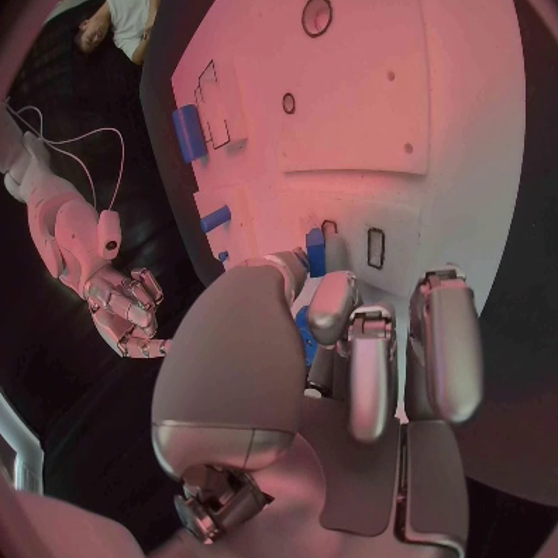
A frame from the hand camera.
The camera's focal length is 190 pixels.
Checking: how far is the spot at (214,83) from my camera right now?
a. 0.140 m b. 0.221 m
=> a
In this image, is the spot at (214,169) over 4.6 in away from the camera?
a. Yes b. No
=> a
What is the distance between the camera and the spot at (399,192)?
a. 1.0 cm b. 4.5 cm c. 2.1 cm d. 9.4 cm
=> d
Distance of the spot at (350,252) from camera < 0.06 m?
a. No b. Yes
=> a
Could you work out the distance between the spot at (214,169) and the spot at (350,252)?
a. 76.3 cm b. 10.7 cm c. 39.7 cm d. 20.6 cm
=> d
